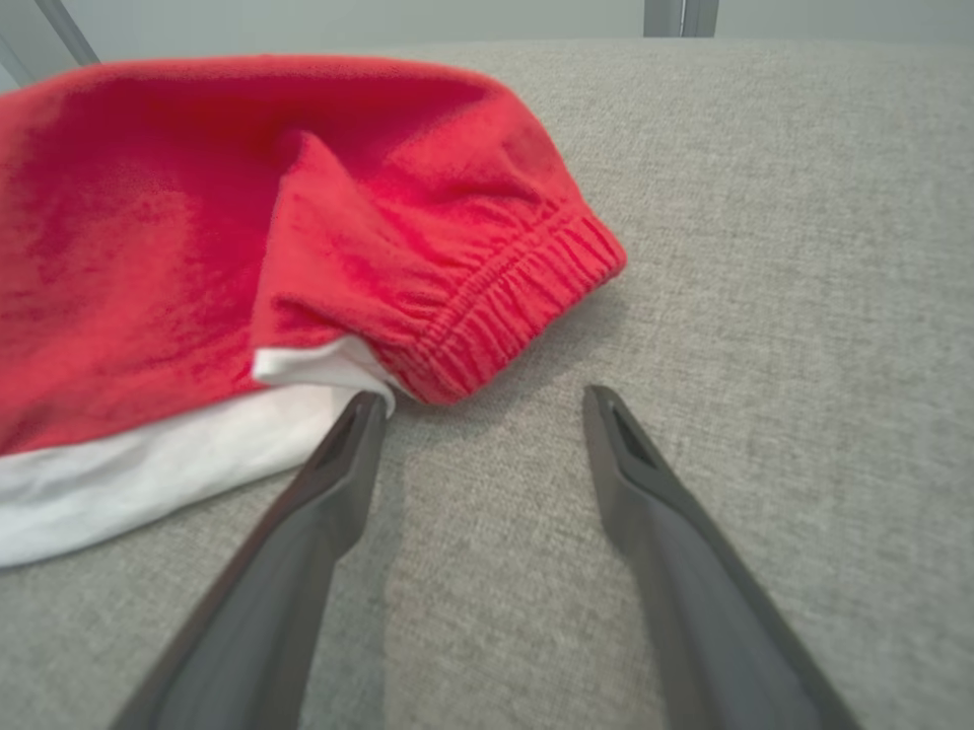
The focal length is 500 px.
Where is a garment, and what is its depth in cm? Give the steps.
Position in the image: (175, 246)
Opposite edges: (110, 65), (240, 483)
Apparent size = √((240 − 110)² + (483 − 65)²) = 438 px
True size ≈ 8.5 cm
Depth = focal length × true size ÷ apparent size = 500 × 8.5 ÷ 438 = 9.7 cm
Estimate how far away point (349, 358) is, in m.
0.096
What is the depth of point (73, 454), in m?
0.103
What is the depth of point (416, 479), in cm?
10.3
